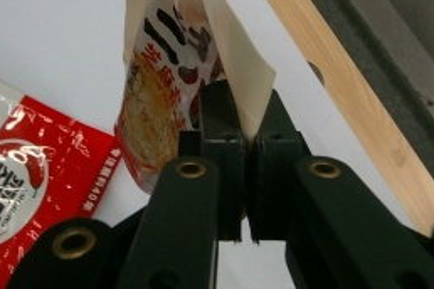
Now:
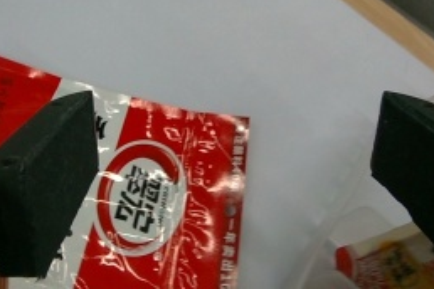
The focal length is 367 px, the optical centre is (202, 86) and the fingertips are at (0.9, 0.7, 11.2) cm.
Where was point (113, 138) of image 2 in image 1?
out of view
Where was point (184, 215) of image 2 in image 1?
[30, 221]
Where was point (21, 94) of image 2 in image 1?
out of view
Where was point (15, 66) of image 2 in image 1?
out of view
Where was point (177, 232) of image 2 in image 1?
[18, 235]
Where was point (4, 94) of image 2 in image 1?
out of view
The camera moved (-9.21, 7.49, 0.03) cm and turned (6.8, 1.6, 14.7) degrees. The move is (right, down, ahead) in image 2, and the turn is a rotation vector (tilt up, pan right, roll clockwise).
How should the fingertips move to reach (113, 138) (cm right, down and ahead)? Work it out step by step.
Match in image 1: out of view, so can't triangulate
Depth ≈ 28.2 cm
Right of the camera = (x − centre x) × depth ÷ focal length = (113 − 202) × 28.2 ÷ 367 = -6.8 cm
Down from the camera = (y − centre y) × depth ÷ focal length = (138 − 86) × 28.2 ÷ 367 = 4.0 cm
Offset = (right, down, depth) − fingertips = (-6.8, 4.0, 28.2) − (0.9, 0.7, 11.2) = (-7.7, 3.3, 17.0) cm
Is that point where the fingertips would close? no
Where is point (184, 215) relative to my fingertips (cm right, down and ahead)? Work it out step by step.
Match in image 1: (30, 221)
Lens distortion: small
Corrected for the turn = (30, 221) rotated by (-6.8, -1.6, -14.7) degrees = (55, 319)
Shift in x = 55 − 184 = -129 px
Pixels from centre = 55 − 202 = -147 px
Depth = (focal length × move right − pixels from centre × move ahead) ÷ shift = (367 × (-9.21) − (-147) × 0.03) ÷ (-129) = (-3380.07 − (-4.41)) ÷ (-129) = -3375.66 ÷ (-129) = 26.2 cm
Right of the camera = (x − centre x) × depth ÷ focal length = (184 − 202) × 26.2 ÷ 367 = -1.3 cm
Down from the camera = (y − centre y) × depth ÷ focal length = (215 − 86) × 26.2 ÷ 367 = 9.2 cm
Offset = (right, down, depth) − fingertips = (-1.3, 9.2, 26.2) − (0.9, 0.7, 11.2) = (-2.2, 8.5, 15.0) cm
Is that point where the fingertips would close? no
